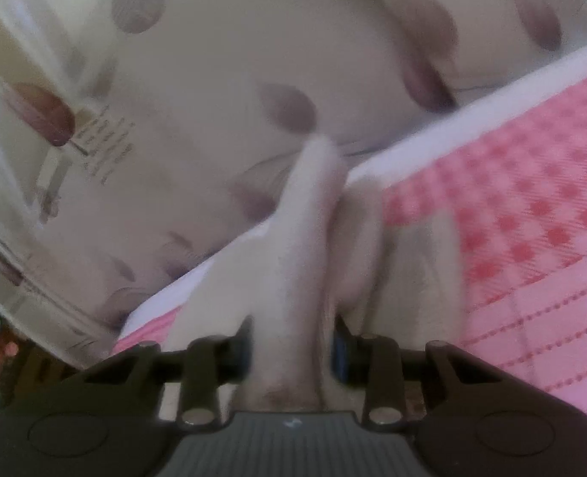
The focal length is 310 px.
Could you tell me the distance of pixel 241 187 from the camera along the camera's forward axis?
432 mm

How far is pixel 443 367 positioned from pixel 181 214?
443 mm

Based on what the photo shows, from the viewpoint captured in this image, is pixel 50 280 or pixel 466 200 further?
pixel 50 280

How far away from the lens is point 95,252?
594mm

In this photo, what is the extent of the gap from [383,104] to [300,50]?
110 mm

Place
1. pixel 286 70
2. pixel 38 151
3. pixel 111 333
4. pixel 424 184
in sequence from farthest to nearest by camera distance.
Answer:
pixel 111 333
pixel 38 151
pixel 286 70
pixel 424 184

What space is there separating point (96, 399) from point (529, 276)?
0.193 metres

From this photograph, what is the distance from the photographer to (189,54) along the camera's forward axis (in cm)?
31.0

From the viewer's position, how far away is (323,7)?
0.259 metres

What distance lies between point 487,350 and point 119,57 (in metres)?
0.470

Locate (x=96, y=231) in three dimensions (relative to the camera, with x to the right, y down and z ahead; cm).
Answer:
(-39.8, -1.6, 54.9)

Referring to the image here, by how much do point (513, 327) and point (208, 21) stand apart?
38.5 centimetres

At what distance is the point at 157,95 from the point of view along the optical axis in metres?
0.348

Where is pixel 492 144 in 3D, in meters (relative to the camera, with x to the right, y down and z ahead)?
(0.170, -0.081, 0.222)

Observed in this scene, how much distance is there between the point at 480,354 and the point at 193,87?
385 millimetres

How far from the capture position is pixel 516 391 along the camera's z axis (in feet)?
0.176

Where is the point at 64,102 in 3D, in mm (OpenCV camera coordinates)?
(-322, -192, 326)

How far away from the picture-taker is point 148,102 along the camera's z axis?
356 millimetres

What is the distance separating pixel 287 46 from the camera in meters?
0.294

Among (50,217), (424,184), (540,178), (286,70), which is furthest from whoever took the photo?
(50,217)

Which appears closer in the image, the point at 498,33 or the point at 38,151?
the point at 498,33

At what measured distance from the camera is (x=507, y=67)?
0.239m

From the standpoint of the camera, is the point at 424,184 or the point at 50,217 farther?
the point at 50,217
